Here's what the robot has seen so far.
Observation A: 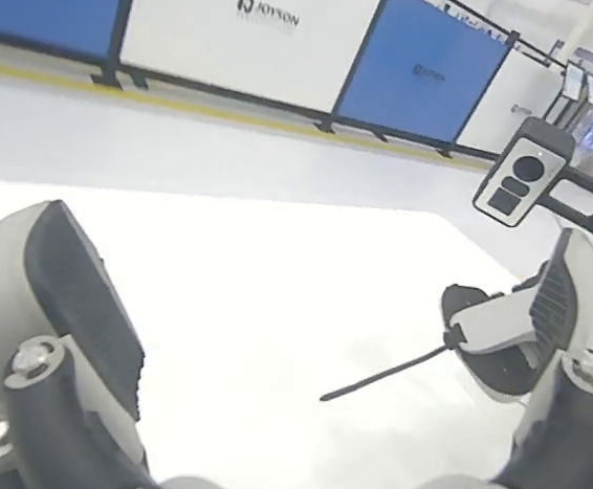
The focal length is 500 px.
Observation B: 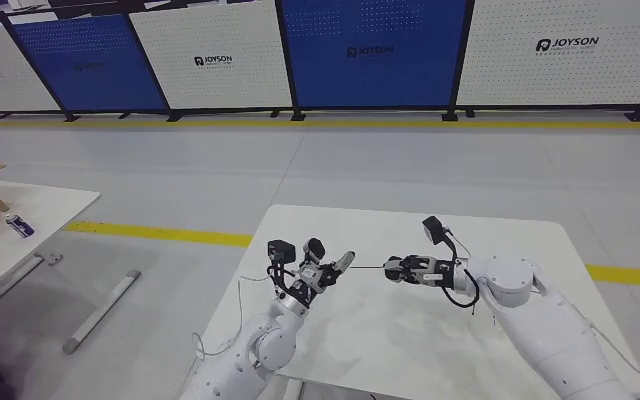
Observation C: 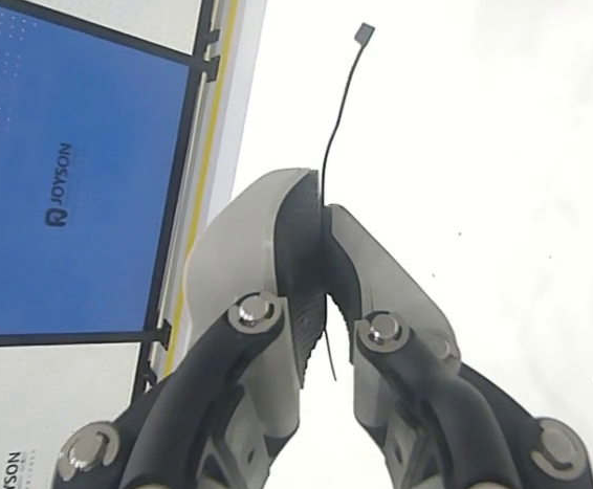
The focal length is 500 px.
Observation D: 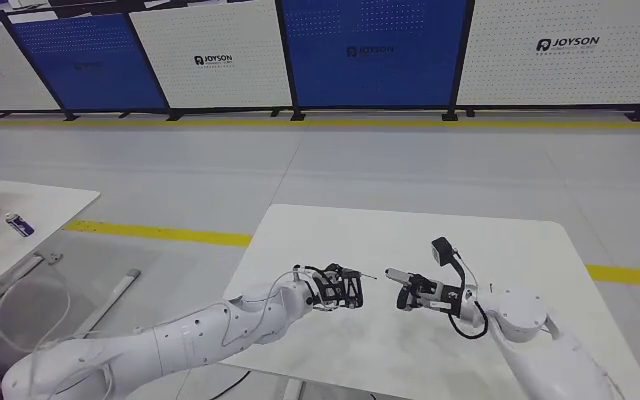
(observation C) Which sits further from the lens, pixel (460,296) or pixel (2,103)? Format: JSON {"answer": "pixel (2,103)"}
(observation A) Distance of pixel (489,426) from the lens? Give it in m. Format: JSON {"answer_m": 0.43}
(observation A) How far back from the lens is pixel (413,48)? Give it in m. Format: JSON {"answer_m": 2.76}
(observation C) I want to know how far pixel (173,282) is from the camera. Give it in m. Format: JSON {"answer_m": 2.42}
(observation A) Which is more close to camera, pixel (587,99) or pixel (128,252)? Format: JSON {"answer": "pixel (128,252)"}
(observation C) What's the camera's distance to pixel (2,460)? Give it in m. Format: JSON {"answer_m": 2.22}
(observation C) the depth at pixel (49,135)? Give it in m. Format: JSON {"answer_m": 2.07}
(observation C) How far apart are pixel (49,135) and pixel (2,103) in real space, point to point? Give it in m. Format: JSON {"answer_m": 0.21}
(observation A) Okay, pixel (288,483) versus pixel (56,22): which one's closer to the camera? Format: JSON {"answer": "pixel (288,483)"}
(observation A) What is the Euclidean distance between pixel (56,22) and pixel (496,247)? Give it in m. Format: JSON {"answer_m": 2.32}
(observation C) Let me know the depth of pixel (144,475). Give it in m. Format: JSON {"answer_m": 0.07}
